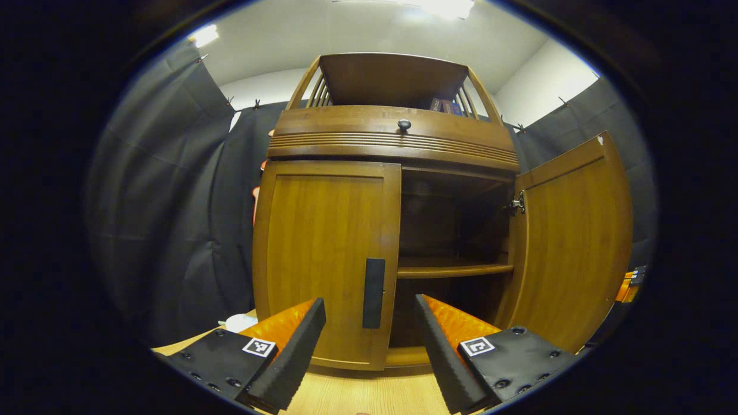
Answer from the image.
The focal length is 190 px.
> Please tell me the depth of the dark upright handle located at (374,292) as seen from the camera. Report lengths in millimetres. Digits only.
285
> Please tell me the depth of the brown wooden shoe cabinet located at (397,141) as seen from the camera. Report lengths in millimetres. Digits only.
353
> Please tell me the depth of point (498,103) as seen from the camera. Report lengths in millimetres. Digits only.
1167
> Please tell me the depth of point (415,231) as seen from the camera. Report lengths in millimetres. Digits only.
686
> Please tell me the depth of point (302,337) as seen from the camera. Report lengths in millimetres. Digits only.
80
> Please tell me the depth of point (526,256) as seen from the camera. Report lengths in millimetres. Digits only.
270
